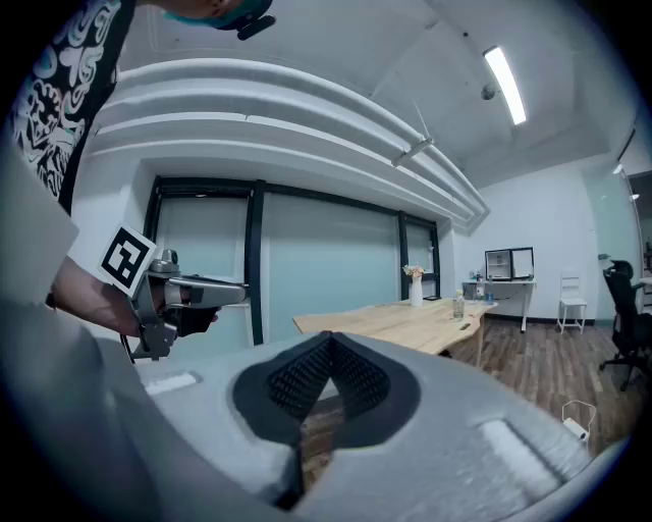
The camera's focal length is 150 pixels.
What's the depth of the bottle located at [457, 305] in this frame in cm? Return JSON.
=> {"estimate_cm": 72.9}
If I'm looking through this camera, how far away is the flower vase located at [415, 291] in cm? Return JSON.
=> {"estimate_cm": 118.9}
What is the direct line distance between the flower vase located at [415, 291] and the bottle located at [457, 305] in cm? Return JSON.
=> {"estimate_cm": 46.1}
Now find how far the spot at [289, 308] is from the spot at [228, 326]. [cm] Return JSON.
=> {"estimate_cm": 55.5}
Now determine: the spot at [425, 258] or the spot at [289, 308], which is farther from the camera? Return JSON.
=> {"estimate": "spot at [425, 258]"}
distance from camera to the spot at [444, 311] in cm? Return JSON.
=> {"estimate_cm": 93.2}
